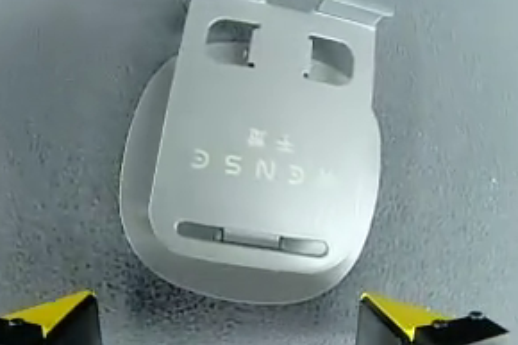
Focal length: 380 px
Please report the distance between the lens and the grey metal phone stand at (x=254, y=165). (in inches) 4.0 inches
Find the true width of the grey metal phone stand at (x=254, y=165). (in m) 0.083 meters
